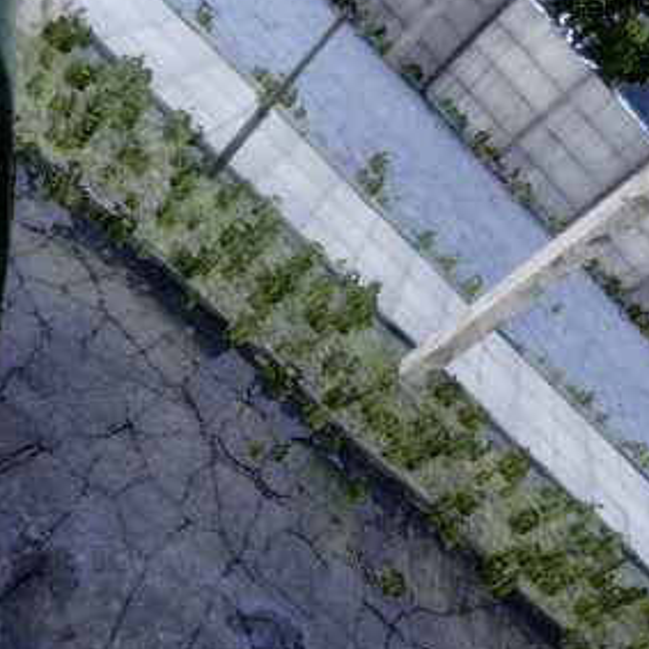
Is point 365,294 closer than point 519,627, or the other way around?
point 519,627

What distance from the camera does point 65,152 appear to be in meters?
8.68

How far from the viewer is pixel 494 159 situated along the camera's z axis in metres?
21.9

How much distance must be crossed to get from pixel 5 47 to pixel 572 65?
801 inches

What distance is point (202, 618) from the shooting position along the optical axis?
6.22m

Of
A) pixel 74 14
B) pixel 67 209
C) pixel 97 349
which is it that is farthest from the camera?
pixel 74 14

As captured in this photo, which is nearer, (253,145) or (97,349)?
(97,349)

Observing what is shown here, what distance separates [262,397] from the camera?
8386 millimetres

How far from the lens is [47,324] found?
22.9 ft

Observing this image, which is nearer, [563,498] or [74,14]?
[74,14]

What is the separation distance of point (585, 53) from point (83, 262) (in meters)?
20.8

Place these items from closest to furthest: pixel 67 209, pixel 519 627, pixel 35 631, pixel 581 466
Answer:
pixel 35 631 → pixel 67 209 → pixel 519 627 → pixel 581 466

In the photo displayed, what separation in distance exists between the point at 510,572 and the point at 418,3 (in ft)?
54.1

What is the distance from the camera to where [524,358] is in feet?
47.9

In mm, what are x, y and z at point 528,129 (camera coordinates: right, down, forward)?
(6043, -5732, 21496)

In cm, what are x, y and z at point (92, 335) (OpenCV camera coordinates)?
(-227, 12, 729)

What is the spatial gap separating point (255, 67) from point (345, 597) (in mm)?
9909

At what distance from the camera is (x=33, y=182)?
316 inches

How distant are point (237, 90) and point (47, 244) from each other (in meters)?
6.41

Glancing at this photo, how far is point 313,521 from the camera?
7.79 metres

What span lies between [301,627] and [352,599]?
815 mm

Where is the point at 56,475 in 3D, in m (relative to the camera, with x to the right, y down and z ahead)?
(-2.20, 1.25, 6.10)

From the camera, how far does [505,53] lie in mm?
20742
